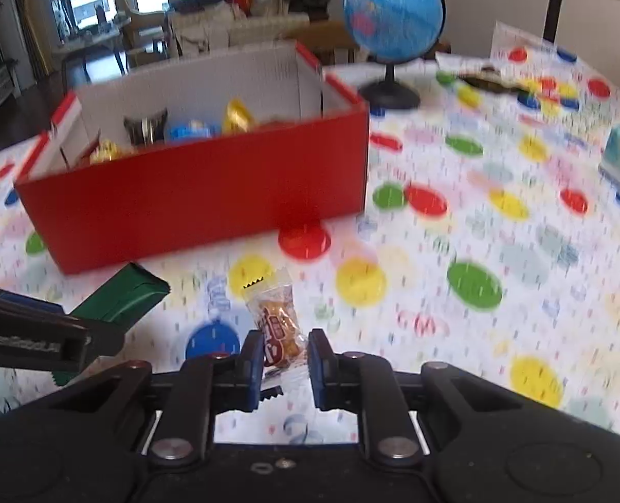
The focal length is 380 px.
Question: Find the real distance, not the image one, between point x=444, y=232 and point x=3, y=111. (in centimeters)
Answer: 433.0 cm.

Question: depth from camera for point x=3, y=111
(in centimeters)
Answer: 280.6 cm.

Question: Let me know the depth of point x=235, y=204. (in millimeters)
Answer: 295 mm.

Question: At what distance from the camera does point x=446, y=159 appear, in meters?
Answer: 0.415 m.

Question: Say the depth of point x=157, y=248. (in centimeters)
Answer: 30.4 cm.

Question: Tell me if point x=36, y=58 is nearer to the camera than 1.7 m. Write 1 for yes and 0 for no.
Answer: 0

